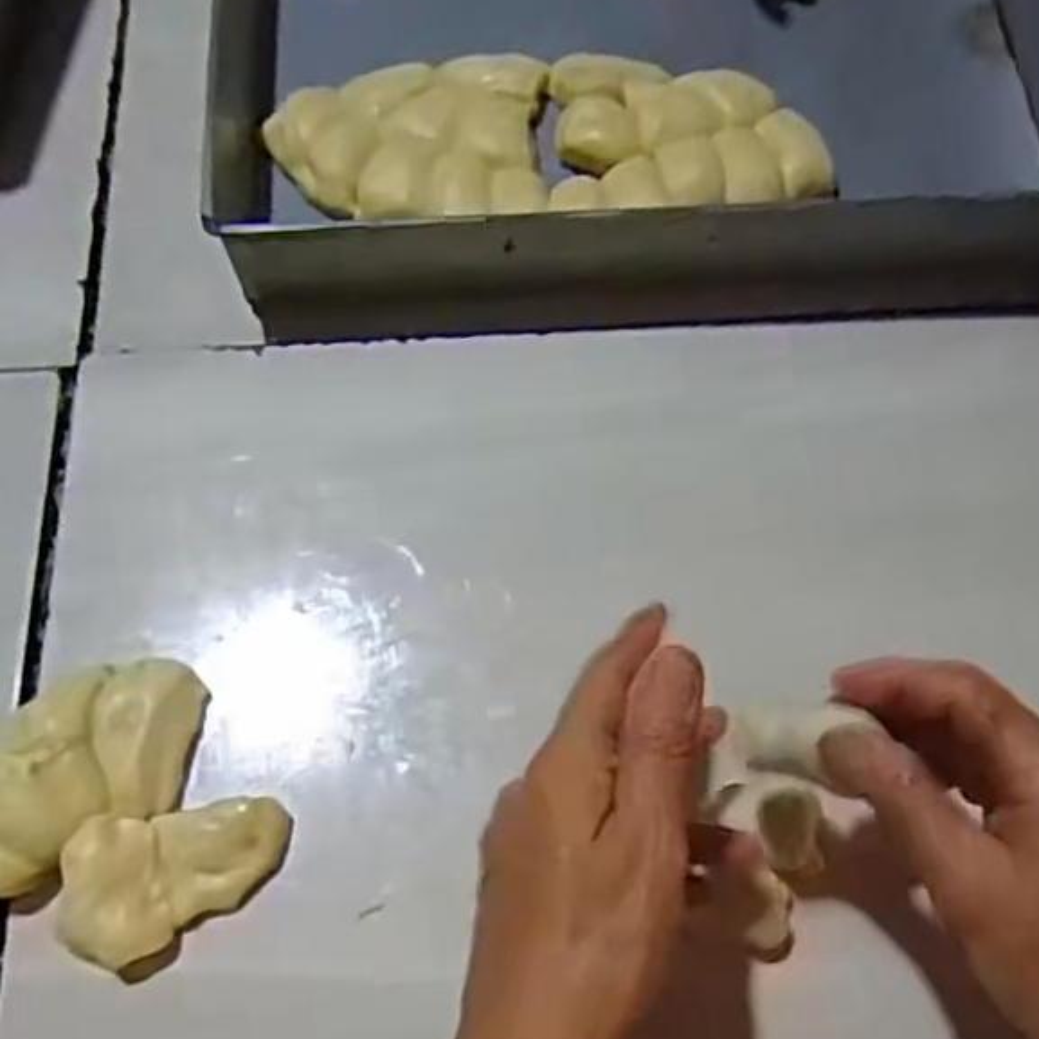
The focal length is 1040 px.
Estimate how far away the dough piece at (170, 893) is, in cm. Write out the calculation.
Opposite edges: (56, 935), (275, 799)
Physical size ≈ 9.9 cm
Apparent size = √((275 - 56)² + (935 - 799)²) = 258 px
Distance = focal length · physical size / apparent size = 1040 · 9.9 / 258 = 39.9 cm
